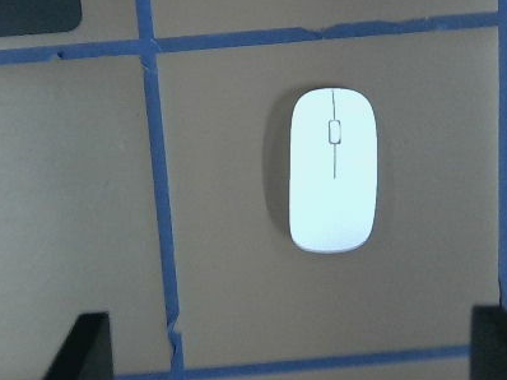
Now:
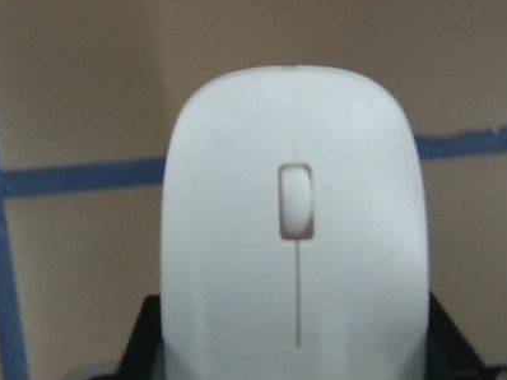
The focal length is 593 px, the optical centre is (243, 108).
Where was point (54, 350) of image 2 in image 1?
[180, 139]
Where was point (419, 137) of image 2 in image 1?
[384, 22]
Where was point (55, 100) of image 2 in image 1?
out of view
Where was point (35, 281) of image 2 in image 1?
[171, 99]
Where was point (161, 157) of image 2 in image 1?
[241, 32]
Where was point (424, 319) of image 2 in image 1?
on the gripper
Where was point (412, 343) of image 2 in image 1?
moved
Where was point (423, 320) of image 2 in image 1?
on the gripper
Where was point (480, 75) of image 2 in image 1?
out of view
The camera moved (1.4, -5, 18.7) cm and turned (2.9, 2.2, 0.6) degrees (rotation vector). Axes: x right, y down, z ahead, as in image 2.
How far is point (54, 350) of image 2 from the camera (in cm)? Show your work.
Same point in image 1: (180, 139)
Lens distortion: small
Without the rotation = (180, 139) rotated by (-2.9, -2.2, -0.6) degrees = (157, 170)
Shift in y = 170 - 350 = -180 px
Pixels from centre = 170 - 108 = 62 px
Depth = (focal length × move down - pixels from centre × move ahead) / shift = (593 × (-5) - 62 × 18.7) / (-180) = (-2965 - 1159.4) / (-180) = -4124.4 / (-180) = 22.9 cm
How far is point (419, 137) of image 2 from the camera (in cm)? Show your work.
Same point in image 1: (384, 22)
Lens distortion: small
Without the rotation = (384, 22) rotated by (-2.9, -2.2, -0.6) degrees = (359, 52)
Shift in y = 52 - 137 = -85 px
Pixels from centre = 52 - 108 = -56 px
Depth = (focal length × move down - pixels from centre × move ahead) / shift = (593 × (-5) - (-56) × 18.7) / (-85) = (-2965 - (-1047.2)) / (-85) = -1917.8 / (-85) = 22.6 cm
